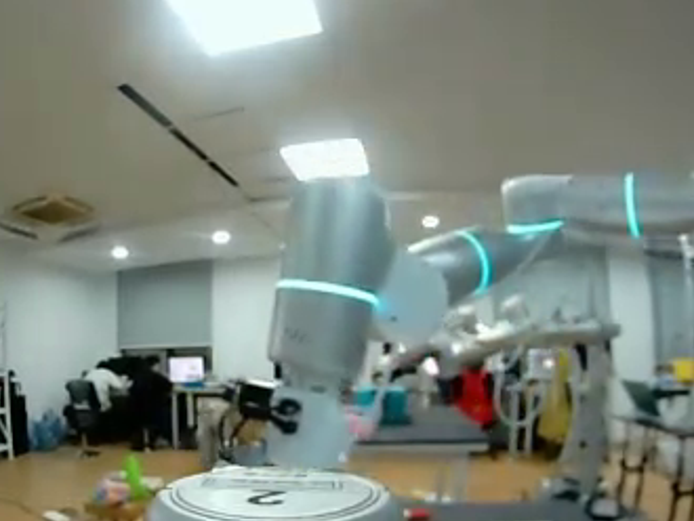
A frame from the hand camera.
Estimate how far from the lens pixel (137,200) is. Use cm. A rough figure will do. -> 386 cm.
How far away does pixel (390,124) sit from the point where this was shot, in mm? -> 3038 mm.
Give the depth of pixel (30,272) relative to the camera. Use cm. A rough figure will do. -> 438 cm.
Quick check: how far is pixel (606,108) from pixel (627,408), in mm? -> 1918 mm.
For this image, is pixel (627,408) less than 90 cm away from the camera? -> Nope.
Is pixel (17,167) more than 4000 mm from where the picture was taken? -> Nope.
